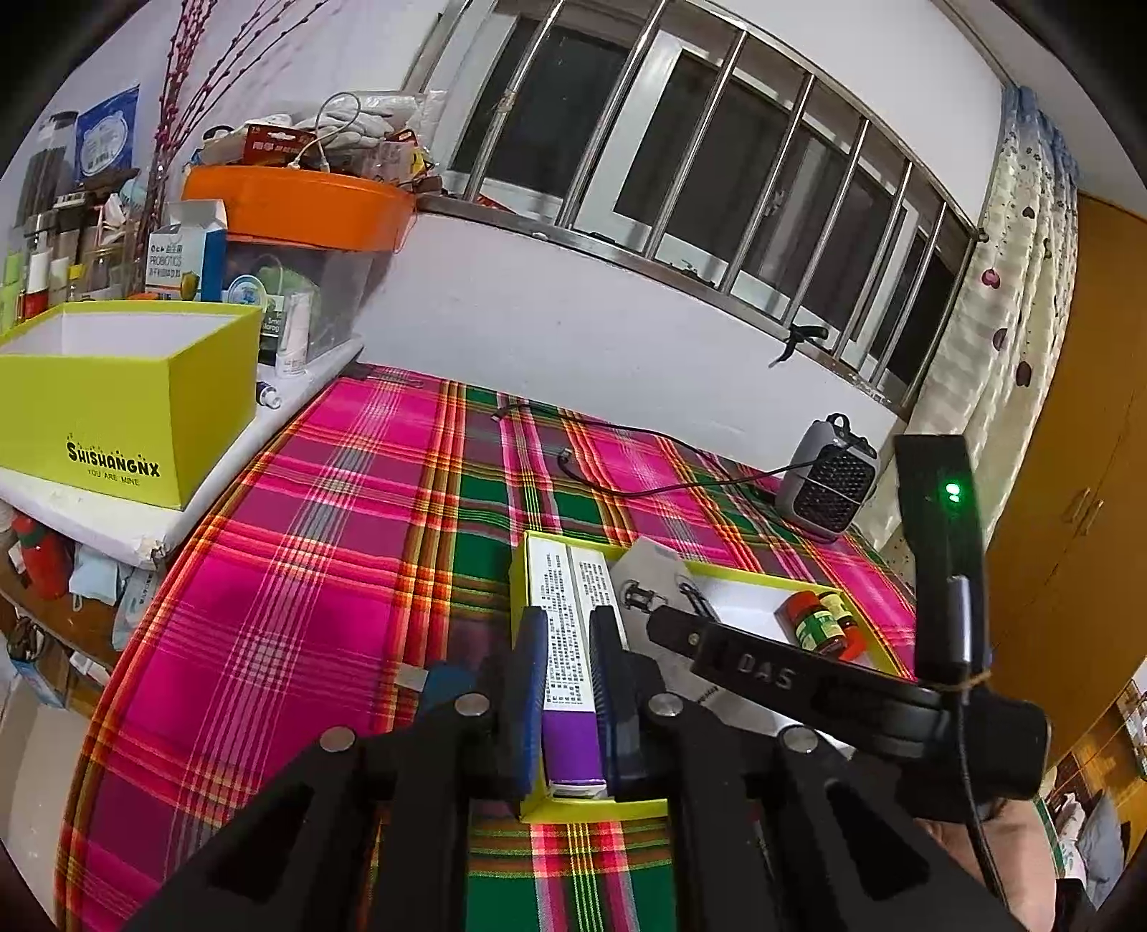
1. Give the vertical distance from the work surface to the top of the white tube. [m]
0.08 m.
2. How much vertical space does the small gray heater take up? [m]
0.13 m.
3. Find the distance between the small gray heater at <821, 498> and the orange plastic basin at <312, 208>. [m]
0.65 m.
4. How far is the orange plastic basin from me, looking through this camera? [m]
0.31 m.
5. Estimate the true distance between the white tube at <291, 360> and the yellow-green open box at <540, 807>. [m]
0.45 m.
